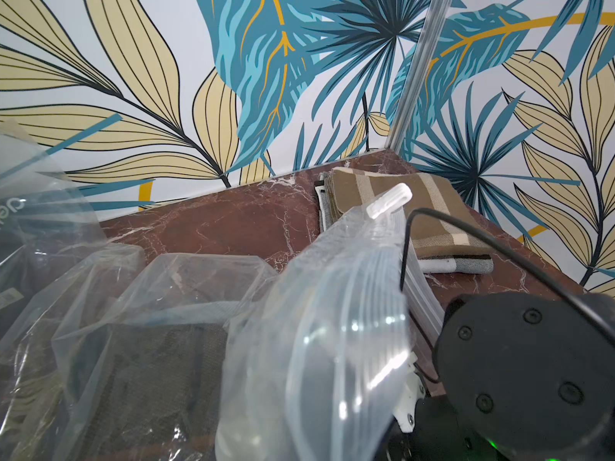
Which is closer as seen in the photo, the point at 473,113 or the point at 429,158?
the point at 473,113

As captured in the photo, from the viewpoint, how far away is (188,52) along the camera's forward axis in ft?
1.33

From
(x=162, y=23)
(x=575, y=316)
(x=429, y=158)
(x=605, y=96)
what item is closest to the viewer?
(x=575, y=316)

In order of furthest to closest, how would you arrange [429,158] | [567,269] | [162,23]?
1. [429,158]
2. [567,269]
3. [162,23]

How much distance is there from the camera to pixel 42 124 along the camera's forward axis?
36.5cm

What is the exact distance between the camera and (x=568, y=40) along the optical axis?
1.434ft

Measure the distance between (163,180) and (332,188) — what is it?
0.32 m

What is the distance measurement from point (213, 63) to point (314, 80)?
0.685 ft

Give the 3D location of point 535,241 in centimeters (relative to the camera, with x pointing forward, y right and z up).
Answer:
(58.1, 55.2, -2.6)

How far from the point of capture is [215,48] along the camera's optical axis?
1.378 feet

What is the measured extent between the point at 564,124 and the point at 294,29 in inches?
21.80

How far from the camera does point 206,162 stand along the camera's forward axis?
523 millimetres

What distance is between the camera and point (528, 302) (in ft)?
0.35

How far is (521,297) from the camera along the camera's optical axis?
0.357 ft

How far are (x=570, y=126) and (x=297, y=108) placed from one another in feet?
1.81

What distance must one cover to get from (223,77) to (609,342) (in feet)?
1.72

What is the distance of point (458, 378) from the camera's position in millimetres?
107

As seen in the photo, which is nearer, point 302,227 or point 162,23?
point 162,23

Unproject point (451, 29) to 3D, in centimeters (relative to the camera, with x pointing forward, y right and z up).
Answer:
(59.7, 34.9, 45.7)

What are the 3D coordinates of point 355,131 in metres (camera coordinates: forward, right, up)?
(0.711, 0.136, 0.258)

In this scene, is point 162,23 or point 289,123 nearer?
point 162,23

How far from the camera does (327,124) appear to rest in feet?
2.10

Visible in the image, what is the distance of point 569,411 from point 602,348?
0.03 m
